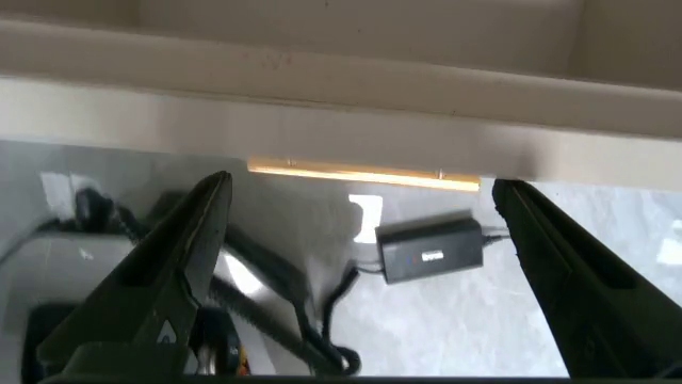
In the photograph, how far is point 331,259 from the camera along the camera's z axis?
2.498ft

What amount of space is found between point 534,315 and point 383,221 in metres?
0.464

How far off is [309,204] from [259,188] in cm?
10.3

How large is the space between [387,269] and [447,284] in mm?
164

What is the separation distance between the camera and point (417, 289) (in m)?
0.800

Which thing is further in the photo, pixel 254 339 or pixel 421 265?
pixel 421 265

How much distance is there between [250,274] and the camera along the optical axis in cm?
46.8

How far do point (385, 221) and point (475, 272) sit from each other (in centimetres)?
25.1

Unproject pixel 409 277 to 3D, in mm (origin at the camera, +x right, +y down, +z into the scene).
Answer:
(149, 185, 748)

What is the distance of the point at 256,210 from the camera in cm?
70.4

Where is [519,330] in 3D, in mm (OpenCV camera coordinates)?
(444, 344, 863)

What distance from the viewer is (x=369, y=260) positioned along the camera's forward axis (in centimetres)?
76.5

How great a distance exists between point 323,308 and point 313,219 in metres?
0.238

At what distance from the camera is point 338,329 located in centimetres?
83.2

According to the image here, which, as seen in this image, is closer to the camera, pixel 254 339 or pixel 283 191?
pixel 254 339

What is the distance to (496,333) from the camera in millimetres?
865

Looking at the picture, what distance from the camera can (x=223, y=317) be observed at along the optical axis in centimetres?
47.4

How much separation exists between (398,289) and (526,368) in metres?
0.456

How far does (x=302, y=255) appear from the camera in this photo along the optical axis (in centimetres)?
75.2

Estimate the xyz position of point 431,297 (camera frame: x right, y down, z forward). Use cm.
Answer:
(21.0, 24.5, 80.9)
